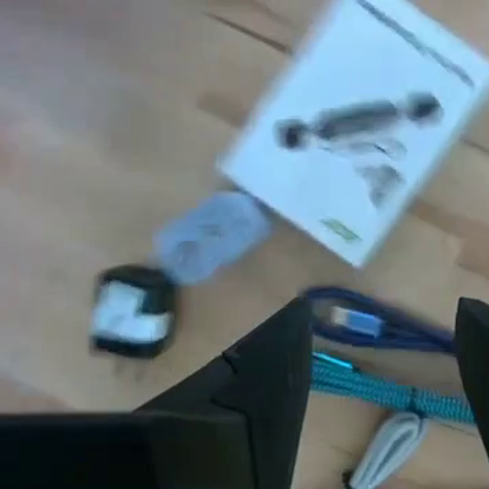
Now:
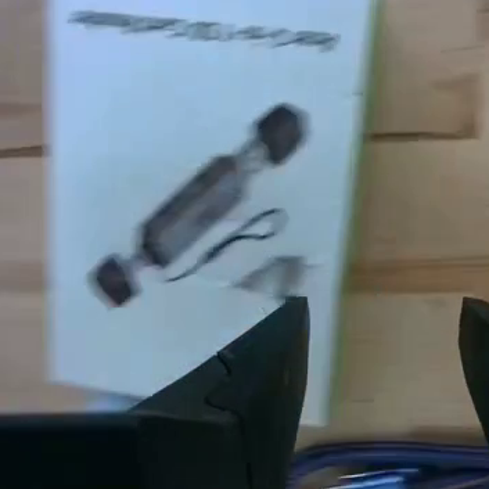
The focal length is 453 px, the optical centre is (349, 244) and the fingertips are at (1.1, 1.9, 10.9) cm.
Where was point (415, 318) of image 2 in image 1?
[430, 241]
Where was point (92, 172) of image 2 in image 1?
[316, 73]
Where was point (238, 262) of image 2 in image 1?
[366, 158]
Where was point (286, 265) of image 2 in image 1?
[388, 173]
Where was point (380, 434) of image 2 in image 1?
[377, 292]
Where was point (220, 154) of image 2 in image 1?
[389, 100]
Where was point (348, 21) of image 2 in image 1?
[481, 75]
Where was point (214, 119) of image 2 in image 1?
[393, 82]
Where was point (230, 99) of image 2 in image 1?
[406, 77]
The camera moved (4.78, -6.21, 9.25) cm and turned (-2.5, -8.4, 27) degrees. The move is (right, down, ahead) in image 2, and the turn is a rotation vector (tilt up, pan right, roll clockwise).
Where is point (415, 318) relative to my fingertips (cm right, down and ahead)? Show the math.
In image 1: (430, 241)
Lens distortion: small
Without the rotation = (430, 241) rotated by (2.5, 8.4, -27) degrees = (483, 168)
Parallax in y = 168 − 318 = -150 px
Pixels from centre = 168 − 244 = -76 px
Depth = (focal length × move down − pixels from centre × move ahead) ÷ parallax = (453 × (-6.21) − (-76) × 9.25) ÷ (-150) = (-2813.13 − (-703)) ÷ (-150) = -2110.13 ÷ (-150) = 14.1 cm
Right of the camera = (x − centre x) × depth ÷ focal length = (415 − 349) × 14.1 ÷ 453 = 2.1 cm
Down from the camera = (y − centre y) × depth ÷ focal length = (318 − 244) × 14.1 ÷ 453 = 2.3 cm
Offset = (right, down, depth) − fingertips = (2.1, 2.3, 14.1) − (1.1, 1.9, 10.9) = (1.0, 0.4, 3.2) cm
Between the fingers? no
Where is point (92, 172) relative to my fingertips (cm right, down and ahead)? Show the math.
In image 1: (316, 73)
Lens distortion: small
Without the rotation = (316, 73) rotated by (2.5, 8.4, -27) degrees = (301, 72)
Parallax in x = 301 − 92 = 209 px
Pixels from centre = 301 − 349 = -48 px
Depth = (focal length × move right − pixels from centre × move ahead) ÷ parallax = (453 × 4.78 − (-48) × 9.25) ÷ 209 = (2165.34 − (-444)) ÷ 209 = 2609.34 ÷ 209 = 12.5 cm
Right of the camera = (x − centre x) × depth ÷ focal length = (92 − 349) × 12.5 ÷ 453 = -7.1 cm
Down from the camera = (y − centre y) × depth ÷ focal length = (172 − 244) × 12.5 ÷ 453 = -2.0 cm
Offset = (right, down, depth) − fingertips = (-7.1, -2.0, 12.5) − (1.1, 1.9, 10.9) = (-8.2, -3.9, 1.6) cm
Between the fingers? no
